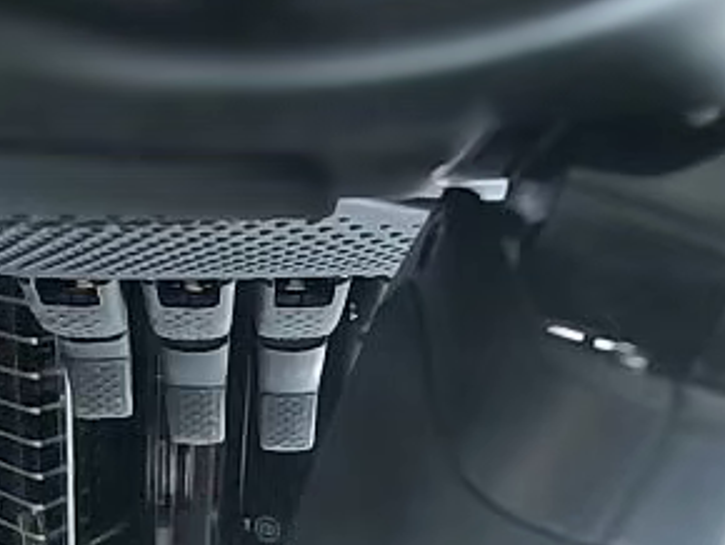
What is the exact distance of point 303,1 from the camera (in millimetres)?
50

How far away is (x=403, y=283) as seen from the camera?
6.3 centimetres

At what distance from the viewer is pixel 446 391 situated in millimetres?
57

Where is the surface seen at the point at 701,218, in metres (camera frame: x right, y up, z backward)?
(0.022, 0.003, -0.056)

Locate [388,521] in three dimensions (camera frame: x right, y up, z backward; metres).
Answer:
(0.002, -0.020, -0.058)

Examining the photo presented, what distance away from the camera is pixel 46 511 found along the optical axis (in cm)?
45.2

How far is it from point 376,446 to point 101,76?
3.4 centimetres

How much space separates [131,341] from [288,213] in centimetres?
10.1

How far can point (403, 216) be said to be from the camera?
0.096 m

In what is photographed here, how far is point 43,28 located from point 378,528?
4.3cm

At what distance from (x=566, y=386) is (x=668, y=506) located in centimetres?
1.2

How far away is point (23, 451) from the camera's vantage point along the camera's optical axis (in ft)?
1.465

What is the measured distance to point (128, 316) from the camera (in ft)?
0.486

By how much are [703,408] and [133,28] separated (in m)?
0.044

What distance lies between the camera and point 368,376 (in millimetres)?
63

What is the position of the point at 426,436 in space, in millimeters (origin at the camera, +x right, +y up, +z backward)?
(5, -12, -57)

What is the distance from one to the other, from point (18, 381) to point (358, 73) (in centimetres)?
44.5

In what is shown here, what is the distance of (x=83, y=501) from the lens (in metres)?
0.448
